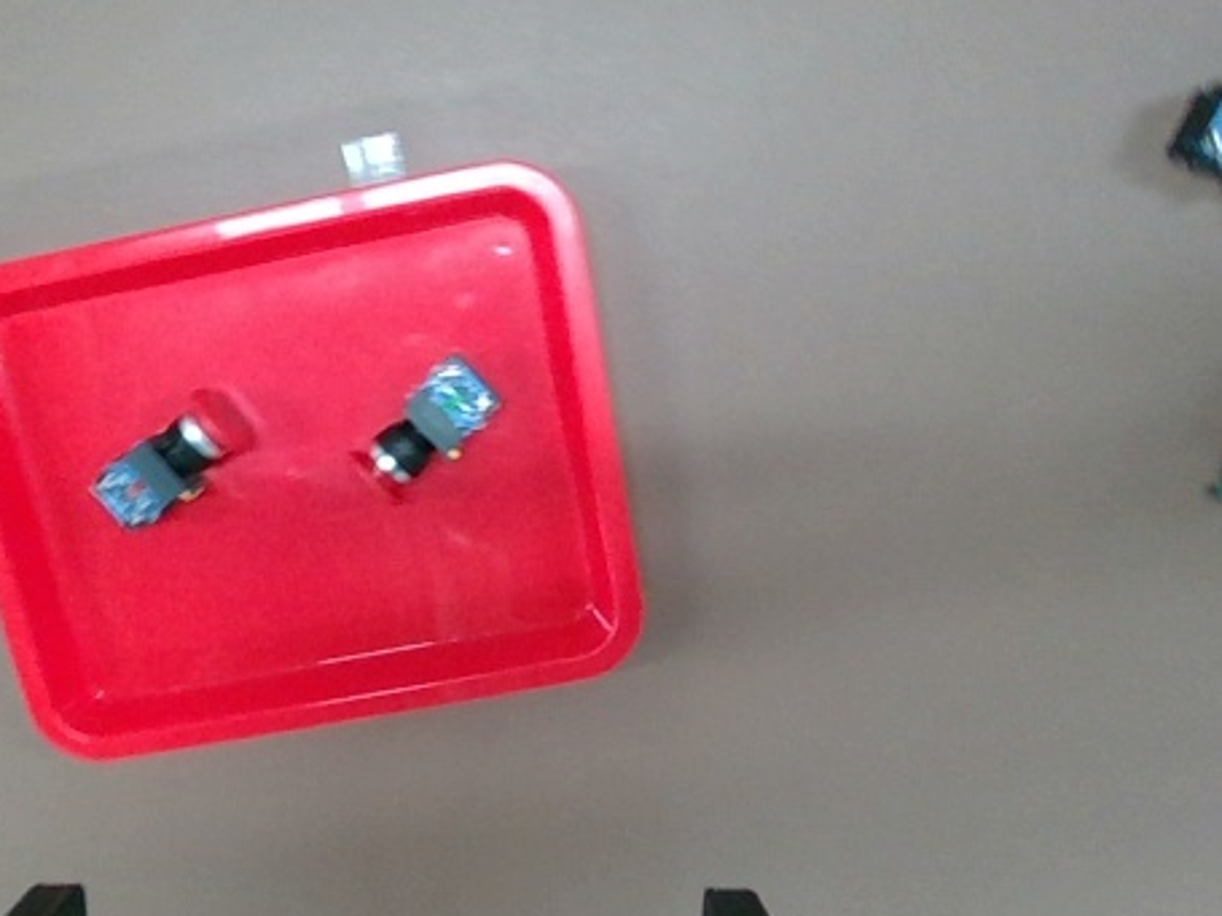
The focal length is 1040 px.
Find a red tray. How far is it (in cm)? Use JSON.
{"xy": [323, 600], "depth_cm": 57.3}
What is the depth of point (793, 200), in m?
0.522
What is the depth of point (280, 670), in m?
0.582
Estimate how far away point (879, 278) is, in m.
0.530
